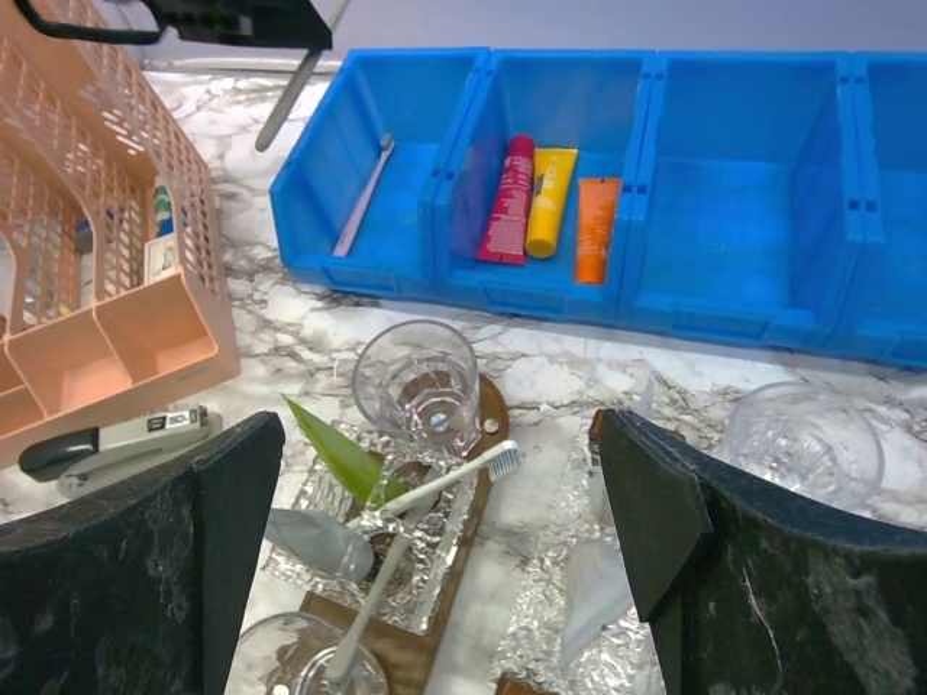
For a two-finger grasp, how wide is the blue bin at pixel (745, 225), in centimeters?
15 cm.
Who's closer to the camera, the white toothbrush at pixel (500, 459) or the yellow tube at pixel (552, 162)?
The white toothbrush.
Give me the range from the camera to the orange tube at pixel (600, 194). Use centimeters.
55 cm.
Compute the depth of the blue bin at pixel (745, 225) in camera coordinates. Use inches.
21 in.
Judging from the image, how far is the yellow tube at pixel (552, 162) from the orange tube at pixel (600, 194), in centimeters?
6 cm.
